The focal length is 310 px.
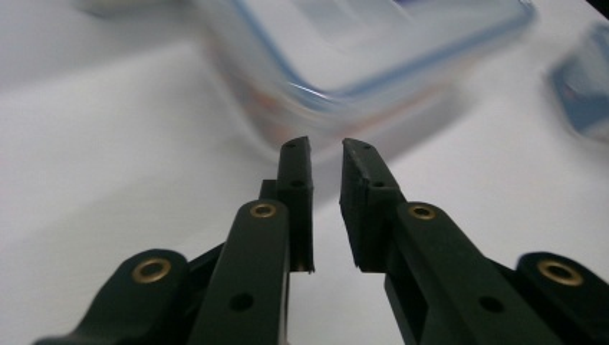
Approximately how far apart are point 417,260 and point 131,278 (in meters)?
0.056

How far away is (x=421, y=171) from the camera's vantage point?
7.97 inches

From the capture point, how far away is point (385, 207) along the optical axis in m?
0.081

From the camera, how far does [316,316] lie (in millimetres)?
145

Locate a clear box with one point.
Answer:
[359,63]

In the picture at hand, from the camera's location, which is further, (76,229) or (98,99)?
(98,99)

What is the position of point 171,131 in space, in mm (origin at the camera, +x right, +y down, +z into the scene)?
(-72, -22, 167)

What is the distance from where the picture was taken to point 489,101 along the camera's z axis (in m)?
0.256

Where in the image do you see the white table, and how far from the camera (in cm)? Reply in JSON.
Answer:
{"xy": [108, 180], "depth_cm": 14.8}

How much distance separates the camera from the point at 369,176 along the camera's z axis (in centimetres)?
8.6

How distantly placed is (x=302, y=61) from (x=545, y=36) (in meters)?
0.291

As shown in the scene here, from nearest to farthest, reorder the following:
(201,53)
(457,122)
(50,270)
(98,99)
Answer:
(50,270) → (98,99) → (201,53) → (457,122)

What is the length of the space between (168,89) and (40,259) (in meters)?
0.103

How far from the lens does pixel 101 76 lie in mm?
171

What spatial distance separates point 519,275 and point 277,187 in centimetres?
5.7

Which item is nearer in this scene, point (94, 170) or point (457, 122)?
point (94, 170)

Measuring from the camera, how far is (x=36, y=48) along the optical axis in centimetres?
16.8

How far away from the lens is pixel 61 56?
0.170 metres

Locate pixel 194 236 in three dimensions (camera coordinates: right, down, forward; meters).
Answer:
(-0.052, 0.030, 0.147)
